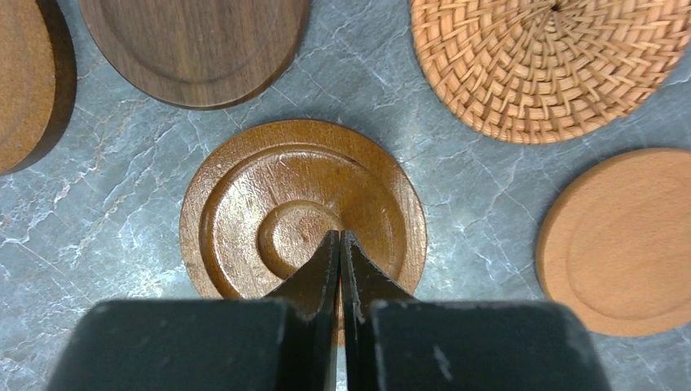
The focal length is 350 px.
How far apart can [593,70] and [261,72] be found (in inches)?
5.20

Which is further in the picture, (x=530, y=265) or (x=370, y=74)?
(x=530, y=265)

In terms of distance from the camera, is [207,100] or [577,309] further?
[577,309]

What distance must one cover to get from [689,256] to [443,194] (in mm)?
115

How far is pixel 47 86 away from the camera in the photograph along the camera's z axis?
0.140 meters

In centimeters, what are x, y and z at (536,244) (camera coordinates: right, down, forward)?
(8.9, 2.2, 16.2)

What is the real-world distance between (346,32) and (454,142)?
0.064 meters

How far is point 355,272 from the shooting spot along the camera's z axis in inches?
3.77

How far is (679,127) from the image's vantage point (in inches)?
5.83

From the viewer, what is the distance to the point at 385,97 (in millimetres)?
148

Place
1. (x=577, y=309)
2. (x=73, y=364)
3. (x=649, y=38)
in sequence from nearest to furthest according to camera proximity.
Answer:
(x=73, y=364)
(x=649, y=38)
(x=577, y=309)

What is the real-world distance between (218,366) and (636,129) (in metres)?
0.186

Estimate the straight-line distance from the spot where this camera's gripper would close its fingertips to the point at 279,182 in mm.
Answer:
35

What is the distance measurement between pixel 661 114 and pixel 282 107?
0.525 feet

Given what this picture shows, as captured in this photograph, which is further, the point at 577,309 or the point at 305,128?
the point at 577,309

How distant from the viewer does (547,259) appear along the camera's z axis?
0.158 meters

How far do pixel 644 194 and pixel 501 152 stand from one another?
0.064 meters

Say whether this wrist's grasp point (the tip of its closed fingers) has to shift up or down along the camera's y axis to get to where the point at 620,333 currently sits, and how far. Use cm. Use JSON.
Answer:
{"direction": "down", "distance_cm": 4.8}

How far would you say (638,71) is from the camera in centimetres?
13.8

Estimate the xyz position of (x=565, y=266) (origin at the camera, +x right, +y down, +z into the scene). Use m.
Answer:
(0.101, 0.032, 0.159)

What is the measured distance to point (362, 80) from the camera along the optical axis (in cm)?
14.6

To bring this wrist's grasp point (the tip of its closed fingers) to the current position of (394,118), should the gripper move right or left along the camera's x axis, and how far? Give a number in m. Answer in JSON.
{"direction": "right", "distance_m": 0.023}

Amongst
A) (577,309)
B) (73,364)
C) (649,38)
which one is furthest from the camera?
(577,309)

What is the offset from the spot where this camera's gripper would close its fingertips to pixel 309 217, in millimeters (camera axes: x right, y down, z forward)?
(-14, -8, 6)

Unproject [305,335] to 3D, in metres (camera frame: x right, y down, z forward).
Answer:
(-0.005, 0.018, 0.045)

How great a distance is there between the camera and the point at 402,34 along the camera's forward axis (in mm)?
141

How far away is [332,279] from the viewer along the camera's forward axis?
91 millimetres
